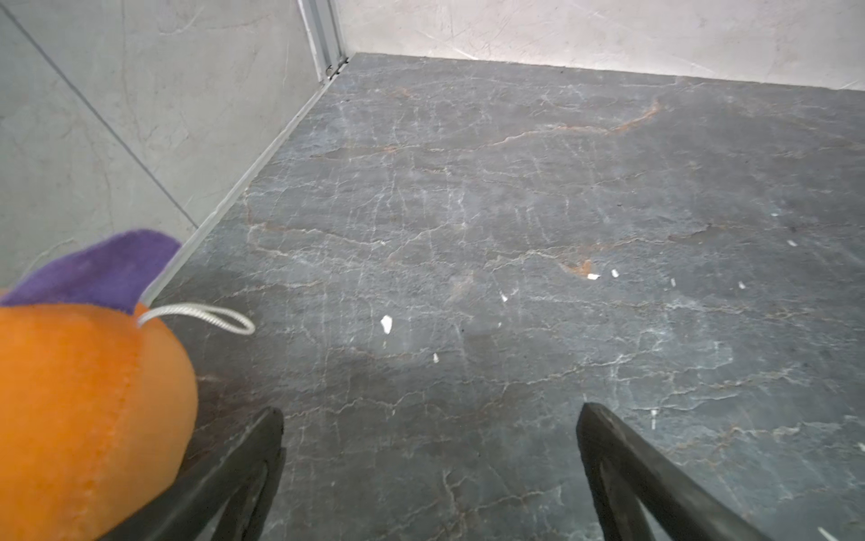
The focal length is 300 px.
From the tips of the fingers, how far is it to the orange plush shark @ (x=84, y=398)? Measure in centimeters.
9.9 cm

